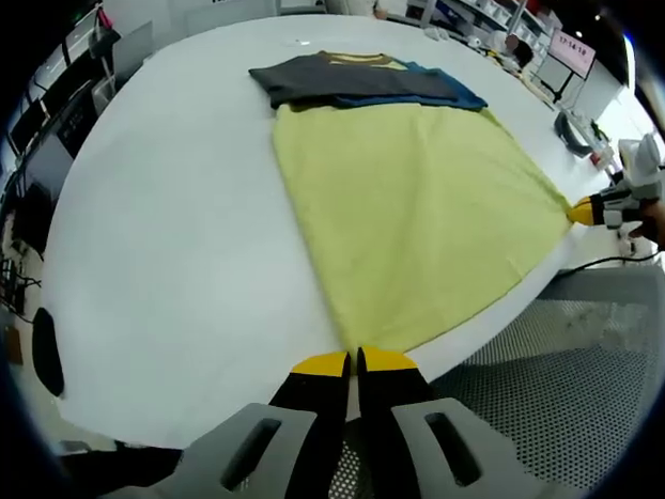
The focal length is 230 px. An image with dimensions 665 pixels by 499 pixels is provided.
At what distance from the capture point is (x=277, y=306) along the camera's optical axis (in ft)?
0.438

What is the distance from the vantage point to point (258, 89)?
0.756ft

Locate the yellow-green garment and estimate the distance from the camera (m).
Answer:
(420, 217), 0.164 m

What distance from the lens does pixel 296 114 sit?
0.656 ft

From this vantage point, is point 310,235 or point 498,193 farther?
point 498,193

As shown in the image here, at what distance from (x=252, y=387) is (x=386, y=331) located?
0.293ft

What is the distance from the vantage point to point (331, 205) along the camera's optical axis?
16.2 cm

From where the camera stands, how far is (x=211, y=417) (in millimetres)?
99

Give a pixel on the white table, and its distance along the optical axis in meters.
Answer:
(174,238), 0.144 meters

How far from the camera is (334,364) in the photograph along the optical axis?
0.305 feet

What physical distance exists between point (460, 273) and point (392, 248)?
0.190 ft

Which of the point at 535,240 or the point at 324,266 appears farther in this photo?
the point at 535,240

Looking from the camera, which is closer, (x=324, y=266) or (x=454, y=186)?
(x=324, y=266)

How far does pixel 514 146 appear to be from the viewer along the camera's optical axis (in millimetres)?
247

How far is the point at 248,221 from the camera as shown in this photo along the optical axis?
15.4 cm

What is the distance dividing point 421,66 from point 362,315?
0.460 metres

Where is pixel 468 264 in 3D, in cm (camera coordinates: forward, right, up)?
(15.5, 10.7, -1.2)

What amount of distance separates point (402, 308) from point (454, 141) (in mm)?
209

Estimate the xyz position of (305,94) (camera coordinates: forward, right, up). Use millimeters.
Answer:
(202, -31, 167)

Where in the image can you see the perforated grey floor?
(592, 399)
